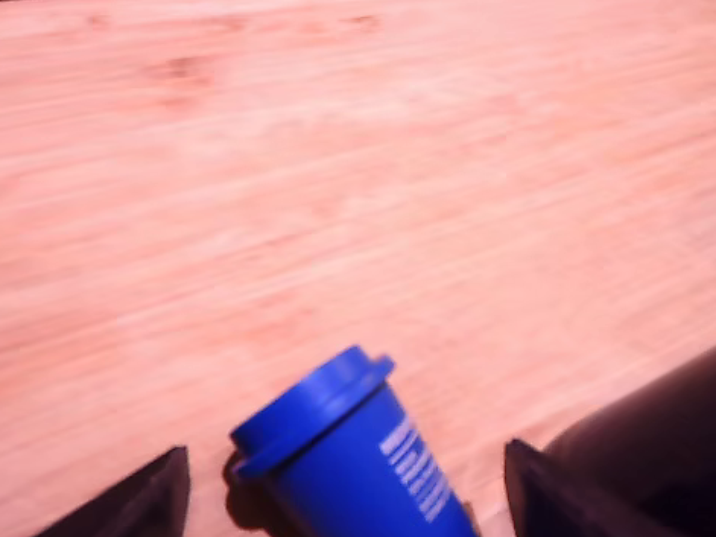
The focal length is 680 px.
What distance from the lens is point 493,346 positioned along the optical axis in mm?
177

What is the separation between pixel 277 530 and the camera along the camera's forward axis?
136 millimetres

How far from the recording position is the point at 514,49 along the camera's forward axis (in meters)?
0.244

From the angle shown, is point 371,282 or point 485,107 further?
point 485,107

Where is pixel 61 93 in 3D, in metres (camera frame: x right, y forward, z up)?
(-0.074, 0.171, 0.044)

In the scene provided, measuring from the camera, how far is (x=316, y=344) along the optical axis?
6.32 inches

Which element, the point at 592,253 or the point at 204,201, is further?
the point at 592,253

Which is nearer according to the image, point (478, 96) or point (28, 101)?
point (28, 101)

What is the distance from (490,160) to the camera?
0.694ft

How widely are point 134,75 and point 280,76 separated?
4.1 centimetres

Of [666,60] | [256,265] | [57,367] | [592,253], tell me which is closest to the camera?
[57,367]

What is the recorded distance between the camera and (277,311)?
0.529 feet

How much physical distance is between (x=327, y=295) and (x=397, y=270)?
0.022 metres

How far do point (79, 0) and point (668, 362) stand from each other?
0.617 ft

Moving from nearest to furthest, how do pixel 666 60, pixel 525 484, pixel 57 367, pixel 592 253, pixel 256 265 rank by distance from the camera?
pixel 525 484 → pixel 57 367 → pixel 256 265 → pixel 592 253 → pixel 666 60

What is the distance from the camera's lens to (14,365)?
13.5cm

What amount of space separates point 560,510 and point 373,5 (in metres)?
0.179

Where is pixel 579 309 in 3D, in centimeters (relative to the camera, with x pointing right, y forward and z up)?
(6.1, 19.3, -1.2)

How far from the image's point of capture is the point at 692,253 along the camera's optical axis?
0.726 ft

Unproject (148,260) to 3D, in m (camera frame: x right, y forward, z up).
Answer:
(-0.048, 0.156, 0.002)

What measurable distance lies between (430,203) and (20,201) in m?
0.105

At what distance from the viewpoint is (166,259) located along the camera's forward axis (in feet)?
0.519

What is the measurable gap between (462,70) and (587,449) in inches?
5.14
